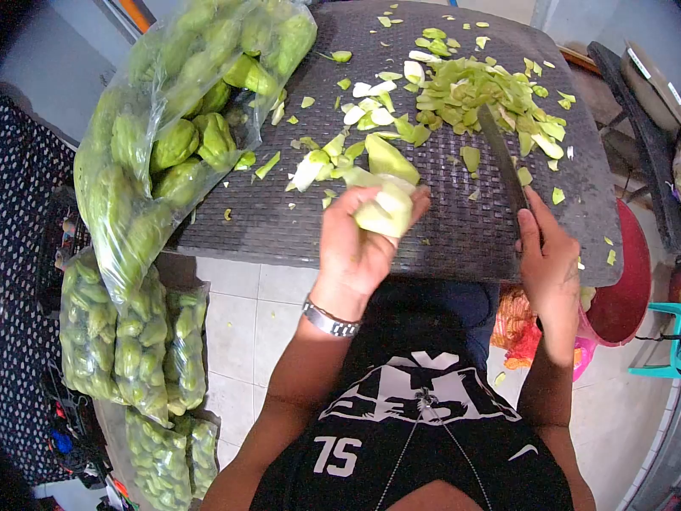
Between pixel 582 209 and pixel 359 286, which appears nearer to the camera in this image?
pixel 359 286

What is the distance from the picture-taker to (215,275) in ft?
3.646

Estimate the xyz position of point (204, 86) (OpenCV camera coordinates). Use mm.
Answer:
(-218, -260, 305)

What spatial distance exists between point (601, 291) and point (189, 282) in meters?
1.741

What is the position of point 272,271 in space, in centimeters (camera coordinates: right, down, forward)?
(-29.4, 6.9, 111.3)

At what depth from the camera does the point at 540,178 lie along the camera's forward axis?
332mm

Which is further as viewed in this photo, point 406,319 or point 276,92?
point 276,92

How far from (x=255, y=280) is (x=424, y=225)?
901mm

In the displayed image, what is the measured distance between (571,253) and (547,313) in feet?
0.230

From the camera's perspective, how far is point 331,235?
0.845 feet

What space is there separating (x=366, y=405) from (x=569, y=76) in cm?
79.6

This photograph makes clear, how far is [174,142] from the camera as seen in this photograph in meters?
0.310

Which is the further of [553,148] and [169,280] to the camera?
[169,280]

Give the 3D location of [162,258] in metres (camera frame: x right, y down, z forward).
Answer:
(-0.777, 0.012, 0.958)

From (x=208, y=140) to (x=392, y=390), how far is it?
0.457 metres

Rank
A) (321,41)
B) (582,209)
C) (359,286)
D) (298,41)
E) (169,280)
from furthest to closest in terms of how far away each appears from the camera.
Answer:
(169,280), (321,41), (298,41), (582,209), (359,286)

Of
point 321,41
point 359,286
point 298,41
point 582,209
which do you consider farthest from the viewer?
point 321,41

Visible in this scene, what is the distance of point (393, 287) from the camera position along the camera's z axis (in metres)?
0.350

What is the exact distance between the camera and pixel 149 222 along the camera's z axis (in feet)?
1.011

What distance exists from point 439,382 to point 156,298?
0.990 meters

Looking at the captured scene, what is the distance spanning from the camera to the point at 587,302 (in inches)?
24.81

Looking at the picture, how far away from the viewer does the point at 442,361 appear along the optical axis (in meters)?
0.341

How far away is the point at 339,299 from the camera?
268mm
